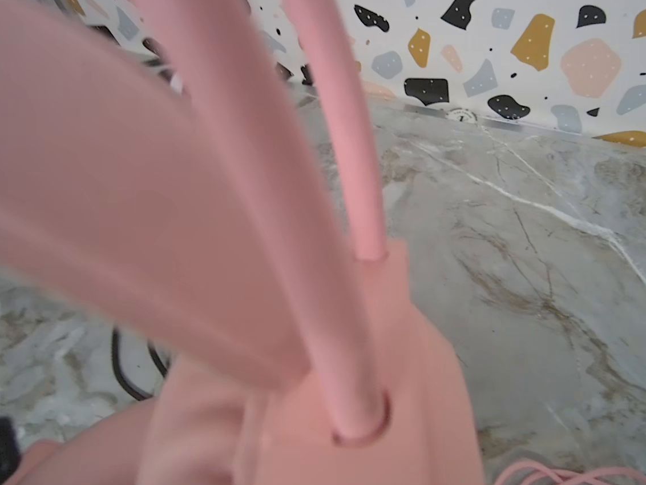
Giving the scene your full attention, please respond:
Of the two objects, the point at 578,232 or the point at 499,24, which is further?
the point at 499,24

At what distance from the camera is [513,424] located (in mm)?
268

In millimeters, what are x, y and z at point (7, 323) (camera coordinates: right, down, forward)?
(-283, 69, 381)

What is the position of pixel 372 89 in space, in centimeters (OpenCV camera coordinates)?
(6.7, -18.8, 50.9)

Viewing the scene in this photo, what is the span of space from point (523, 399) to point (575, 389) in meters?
0.042

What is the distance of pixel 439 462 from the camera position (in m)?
0.059

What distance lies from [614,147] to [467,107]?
0.560 feet

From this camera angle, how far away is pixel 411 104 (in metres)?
0.491

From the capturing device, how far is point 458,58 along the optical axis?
1.416ft

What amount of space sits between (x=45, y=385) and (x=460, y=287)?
1.178 ft

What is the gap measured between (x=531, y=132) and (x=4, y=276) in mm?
568

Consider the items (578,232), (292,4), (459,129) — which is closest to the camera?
(292,4)

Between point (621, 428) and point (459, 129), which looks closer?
point (621, 428)

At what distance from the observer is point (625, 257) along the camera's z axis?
0.324 metres

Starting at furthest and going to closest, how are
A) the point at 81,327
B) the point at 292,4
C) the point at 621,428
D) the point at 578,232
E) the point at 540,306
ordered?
1. the point at 81,327
2. the point at 578,232
3. the point at 540,306
4. the point at 621,428
5. the point at 292,4

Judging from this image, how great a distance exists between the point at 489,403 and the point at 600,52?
34.5cm

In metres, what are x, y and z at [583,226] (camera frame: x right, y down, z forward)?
(0.253, -0.015, 0.347)

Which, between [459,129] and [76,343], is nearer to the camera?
[76,343]

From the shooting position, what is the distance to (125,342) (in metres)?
0.352

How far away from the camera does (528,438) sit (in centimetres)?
26.2

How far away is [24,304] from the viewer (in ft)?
1.279

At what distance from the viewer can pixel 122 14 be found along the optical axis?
1.903 ft

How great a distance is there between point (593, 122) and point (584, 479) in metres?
0.360
